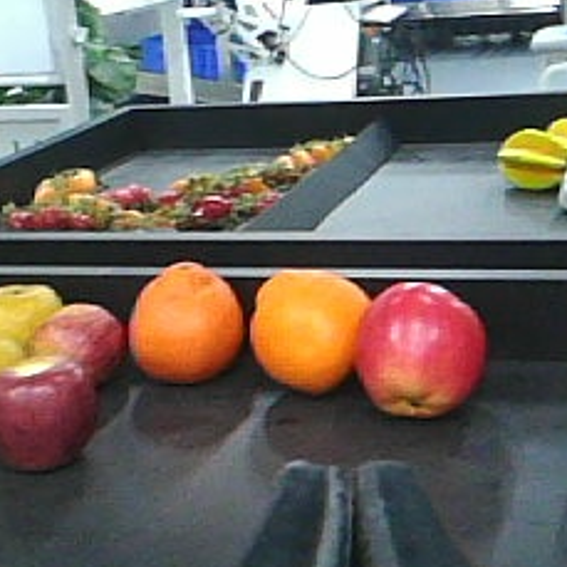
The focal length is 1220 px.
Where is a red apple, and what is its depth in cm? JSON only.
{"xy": [419, 337], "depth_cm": 84.8}
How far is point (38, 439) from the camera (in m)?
0.825
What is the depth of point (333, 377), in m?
0.911
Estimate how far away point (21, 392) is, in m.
0.826
